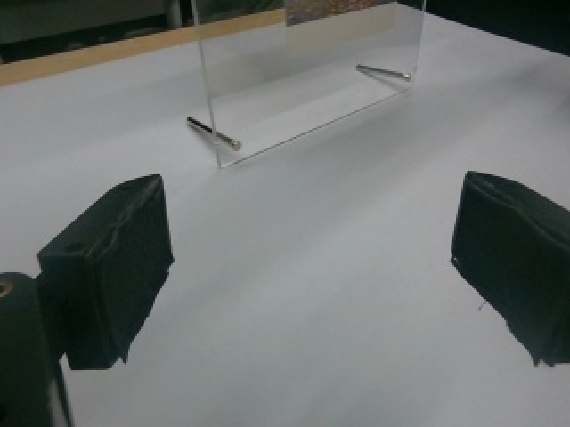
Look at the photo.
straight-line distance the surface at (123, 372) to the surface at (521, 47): 64.9 centimetres
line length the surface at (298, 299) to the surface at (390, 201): 10.5 centimetres
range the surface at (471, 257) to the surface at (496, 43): 59.5 centimetres
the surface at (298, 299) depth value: 20.0 centimetres
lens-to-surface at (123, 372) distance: 16.6 centimetres
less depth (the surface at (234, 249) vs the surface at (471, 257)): the surface at (471, 257)
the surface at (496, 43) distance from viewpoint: 55.9 centimetres
